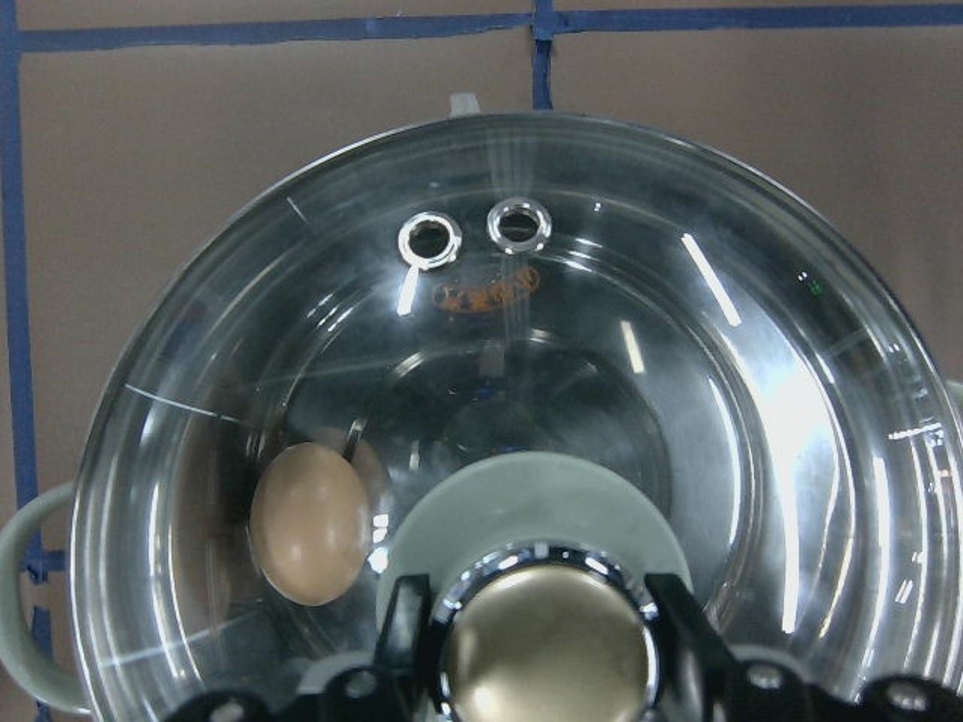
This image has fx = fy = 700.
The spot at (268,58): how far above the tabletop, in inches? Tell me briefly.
Its height is 0.0 inches.

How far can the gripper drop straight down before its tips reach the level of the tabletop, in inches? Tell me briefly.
The tips are 6.2 inches up.

